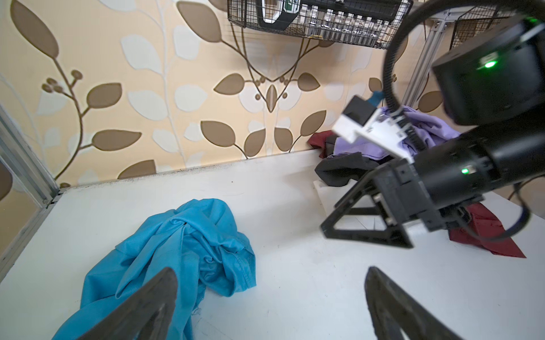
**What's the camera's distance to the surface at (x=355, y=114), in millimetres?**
Looks like 224 millimetres.

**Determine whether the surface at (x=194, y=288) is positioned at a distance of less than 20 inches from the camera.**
Yes

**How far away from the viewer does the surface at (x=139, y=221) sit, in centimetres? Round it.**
Depth: 40 centimetres.

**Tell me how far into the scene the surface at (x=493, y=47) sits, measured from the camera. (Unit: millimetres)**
120 millimetres, roughly.

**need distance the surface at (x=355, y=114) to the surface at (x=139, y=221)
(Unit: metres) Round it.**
Around 0.45 metres, point to point.

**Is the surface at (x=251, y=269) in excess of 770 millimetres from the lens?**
No

